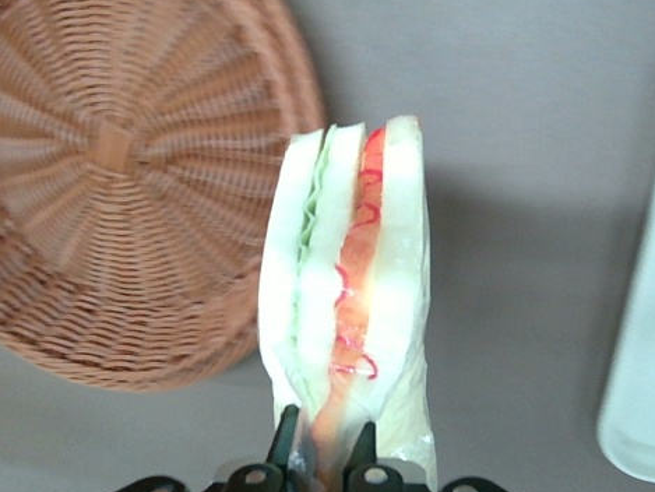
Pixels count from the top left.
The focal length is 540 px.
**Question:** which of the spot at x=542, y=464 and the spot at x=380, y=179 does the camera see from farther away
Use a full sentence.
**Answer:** Between the spot at x=542, y=464 and the spot at x=380, y=179, the one lying at greater depth is the spot at x=542, y=464.

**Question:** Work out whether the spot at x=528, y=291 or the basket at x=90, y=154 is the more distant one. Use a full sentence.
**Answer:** When the spot at x=528, y=291 and the basket at x=90, y=154 are compared by camera distance, the farther is the basket at x=90, y=154.

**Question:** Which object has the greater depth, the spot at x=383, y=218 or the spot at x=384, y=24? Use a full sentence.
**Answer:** Out of the spot at x=383, y=218 and the spot at x=384, y=24, the one further from the camera is the spot at x=384, y=24.

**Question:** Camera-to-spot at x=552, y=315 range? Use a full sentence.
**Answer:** The z-distance from the camera to the spot at x=552, y=315 is 31.3 cm.

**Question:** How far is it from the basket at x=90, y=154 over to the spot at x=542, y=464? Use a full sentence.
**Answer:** The basket at x=90, y=154 and the spot at x=542, y=464 sit about 35.6 cm from each other.

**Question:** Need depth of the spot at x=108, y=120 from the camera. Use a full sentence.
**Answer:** The spot at x=108, y=120 appears at a camera distance of 35.3 cm.

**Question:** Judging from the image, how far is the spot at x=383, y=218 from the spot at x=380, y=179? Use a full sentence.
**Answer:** The vector from the spot at x=383, y=218 to the spot at x=380, y=179 has a length of 1.7 cm.

